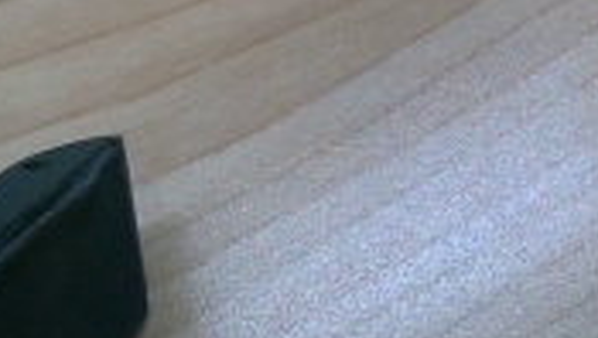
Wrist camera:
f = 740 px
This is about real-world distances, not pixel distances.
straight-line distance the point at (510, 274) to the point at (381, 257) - 2 centimeters.
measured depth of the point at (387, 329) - 10 centimeters.
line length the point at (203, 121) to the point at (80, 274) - 4 centimeters.
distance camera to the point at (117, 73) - 12 centimeters.
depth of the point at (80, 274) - 8 centimeters.
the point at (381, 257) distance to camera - 10 centimeters.
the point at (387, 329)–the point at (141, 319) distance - 3 centimeters.
